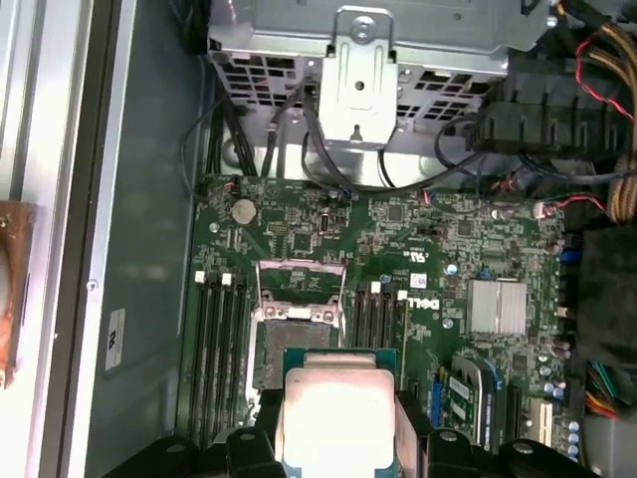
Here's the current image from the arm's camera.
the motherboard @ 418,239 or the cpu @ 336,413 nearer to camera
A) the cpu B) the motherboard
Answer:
A)
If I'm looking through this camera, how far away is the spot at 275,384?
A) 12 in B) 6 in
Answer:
A)
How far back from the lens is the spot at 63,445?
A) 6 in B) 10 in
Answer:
A)
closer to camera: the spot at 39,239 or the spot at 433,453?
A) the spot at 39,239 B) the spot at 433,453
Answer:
B)
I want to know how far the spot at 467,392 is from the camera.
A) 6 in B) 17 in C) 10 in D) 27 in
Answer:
C)
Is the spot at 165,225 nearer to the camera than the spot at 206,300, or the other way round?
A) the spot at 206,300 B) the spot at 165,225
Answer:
B)
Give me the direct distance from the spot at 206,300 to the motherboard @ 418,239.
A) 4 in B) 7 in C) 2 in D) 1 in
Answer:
B)
